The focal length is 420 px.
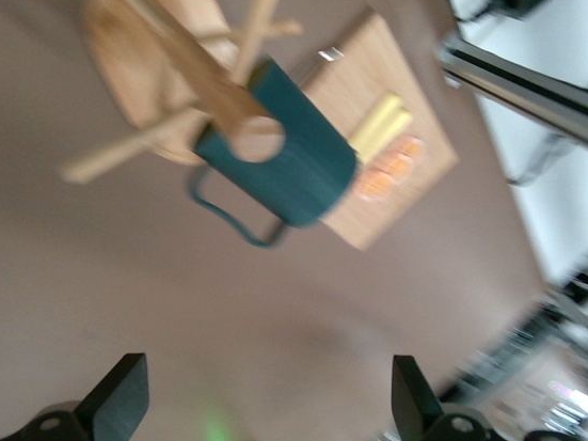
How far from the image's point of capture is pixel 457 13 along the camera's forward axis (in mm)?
567

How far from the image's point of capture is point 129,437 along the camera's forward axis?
0.436ft

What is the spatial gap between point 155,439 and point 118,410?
34.35 inches

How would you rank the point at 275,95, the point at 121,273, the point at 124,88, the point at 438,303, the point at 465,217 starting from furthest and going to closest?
the point at 438,303 > the point at 465,217 > the point at 121,273 > the point at 124,88 > the point at 275,95

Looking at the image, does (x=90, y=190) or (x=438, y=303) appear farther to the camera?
(x=438, y=303)

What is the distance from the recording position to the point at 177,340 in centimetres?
70.8

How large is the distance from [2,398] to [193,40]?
62.6 centimetres

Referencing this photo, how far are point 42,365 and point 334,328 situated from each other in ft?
1.853

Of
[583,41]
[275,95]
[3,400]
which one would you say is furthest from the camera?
[583,41]

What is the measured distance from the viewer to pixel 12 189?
17.35 inches

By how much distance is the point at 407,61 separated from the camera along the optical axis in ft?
1.886

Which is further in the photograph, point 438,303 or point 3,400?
point 438,303

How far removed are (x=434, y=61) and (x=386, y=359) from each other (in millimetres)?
848

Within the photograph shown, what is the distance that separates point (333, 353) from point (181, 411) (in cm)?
36.8

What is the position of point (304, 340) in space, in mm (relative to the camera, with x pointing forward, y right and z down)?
(898, 23, 260)

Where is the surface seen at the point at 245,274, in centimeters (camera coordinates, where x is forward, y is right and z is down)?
(68.8, -8.0, 9.1)

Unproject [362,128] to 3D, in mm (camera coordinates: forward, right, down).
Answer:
(587, 97, -130)

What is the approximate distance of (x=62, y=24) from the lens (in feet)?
1.231

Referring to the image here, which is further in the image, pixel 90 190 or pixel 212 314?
pixel 212 314

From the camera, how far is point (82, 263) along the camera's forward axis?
1.751ft

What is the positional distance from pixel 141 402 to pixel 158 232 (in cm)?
43.5

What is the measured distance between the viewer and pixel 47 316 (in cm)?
55.7

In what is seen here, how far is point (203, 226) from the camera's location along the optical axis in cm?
58.8
